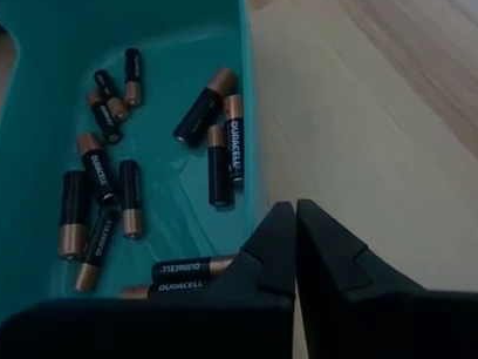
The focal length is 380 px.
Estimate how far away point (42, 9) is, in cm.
21.2
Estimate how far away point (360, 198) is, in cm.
18.0
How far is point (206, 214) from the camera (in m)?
0.193
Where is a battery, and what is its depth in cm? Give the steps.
Location: (199, 117)
Edges: (184, 141), (231, 70)
Size in the image = √((231 - 184)² + (141 - 70)²) = 85 px
Real size ≈ 4.9 cm
Distance from the camera = focal length · real size / size in the image = 380 · 4.9 / 85 = 21.9 cm
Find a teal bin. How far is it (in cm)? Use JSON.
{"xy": [168, 8], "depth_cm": 23.2}
